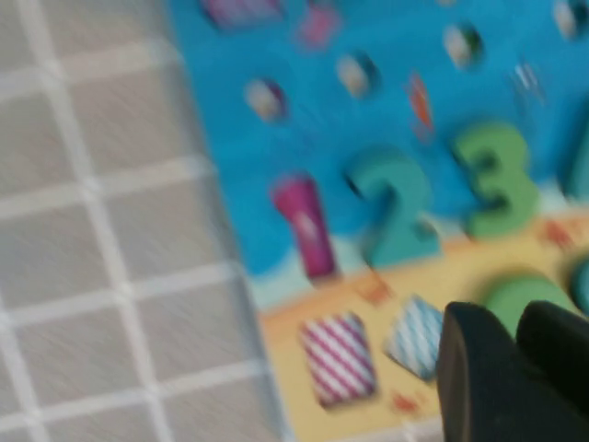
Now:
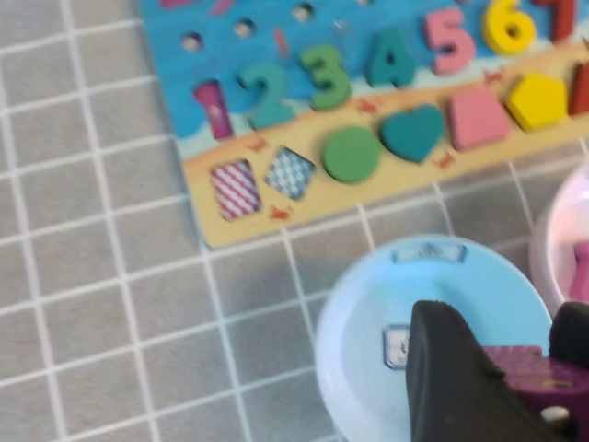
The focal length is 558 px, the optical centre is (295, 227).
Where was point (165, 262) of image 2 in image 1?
out of view
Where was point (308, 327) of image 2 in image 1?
out of view
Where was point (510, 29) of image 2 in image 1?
out of view
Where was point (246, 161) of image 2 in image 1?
[356, 317]
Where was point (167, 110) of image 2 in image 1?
[235, 223]
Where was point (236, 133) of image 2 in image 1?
[341, 271]
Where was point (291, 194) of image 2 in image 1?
[424, 372]
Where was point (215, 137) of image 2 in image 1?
[308, 275]
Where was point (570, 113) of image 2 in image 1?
out of view
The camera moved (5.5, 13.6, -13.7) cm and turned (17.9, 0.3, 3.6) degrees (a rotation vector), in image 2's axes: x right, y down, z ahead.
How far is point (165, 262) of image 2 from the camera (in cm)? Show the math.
Same point in image 1: out of view, so can't triangulate
Estimated depth ≈ 32.0 cm
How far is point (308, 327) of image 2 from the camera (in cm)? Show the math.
Same point in image 1: out of view, so can't triangulate
Estimated depth ≈ 31.6 cm
